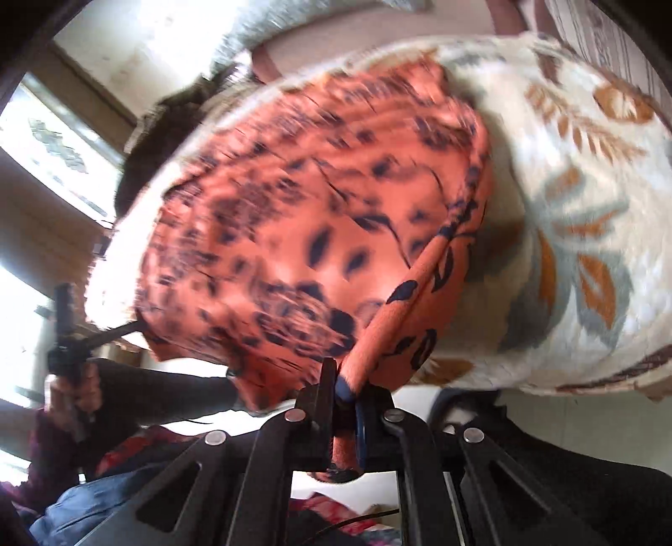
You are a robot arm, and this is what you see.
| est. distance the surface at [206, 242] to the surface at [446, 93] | 0.28 m |
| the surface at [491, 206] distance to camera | 0.14 m |
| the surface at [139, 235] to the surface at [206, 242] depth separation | 0.16 m |
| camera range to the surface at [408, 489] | 0.04 m |
